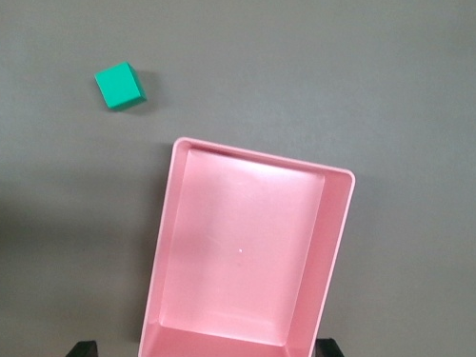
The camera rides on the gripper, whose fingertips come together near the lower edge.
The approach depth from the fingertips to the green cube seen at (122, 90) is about 37.4 centimetres.
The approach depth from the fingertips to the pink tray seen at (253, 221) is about 43.3 centimetres.
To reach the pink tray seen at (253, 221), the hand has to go right.
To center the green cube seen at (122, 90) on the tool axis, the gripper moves 13.9 centimetres left and 18.5 centimetres up.
